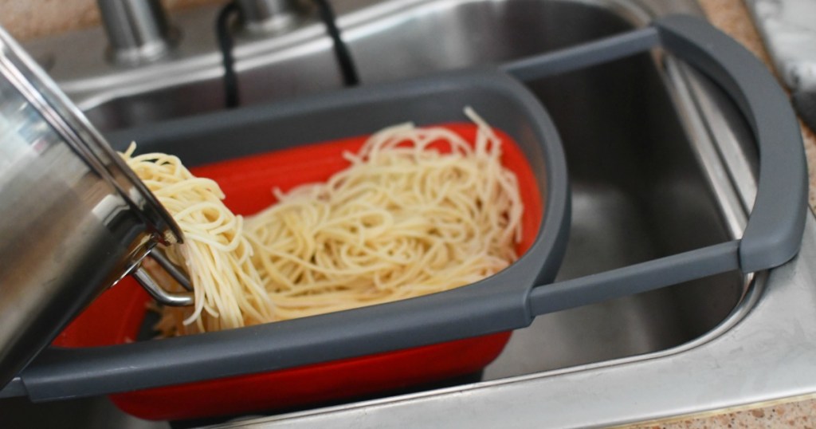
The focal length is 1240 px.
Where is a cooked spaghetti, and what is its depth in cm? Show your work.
Pixel: (343, 230)
Endpoints: (174, 259), (519, 197)
Apparent size = sqrt((519 - 174)**2 + (259 - 197)**2) = 351 px
Physical size ~ 20.0 cm
Depth = focal length * physical size / apparent size = 1240 * 20.0 / 351 = 70.7 cm
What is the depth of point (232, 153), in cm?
72.8
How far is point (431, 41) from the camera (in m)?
0.819
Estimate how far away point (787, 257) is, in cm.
56.7
